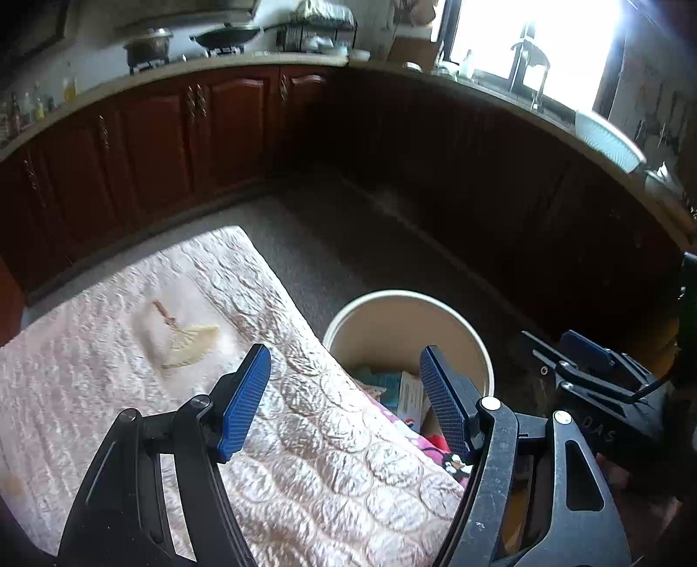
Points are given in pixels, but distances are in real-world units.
how far is it point (232,158) to point (341,300) Answer: 89.1 centimetres
Distance of point (232,158) from the lens? Answer: 114.9 centimetres
Is point (344,88) at a shallower depth than point (471,193)? Answer: nope
Estimate depth: point (449,114). Answer: 88.5 centimetres
please estimate depth for point (268,249) Answer: 115.5 centimetres
What's the z-distance of point (341,300) from the camera? Answer: 101.5 centimetres
Estimate how far from the lens point (463,305) is. Answer: 107.5 centimetres
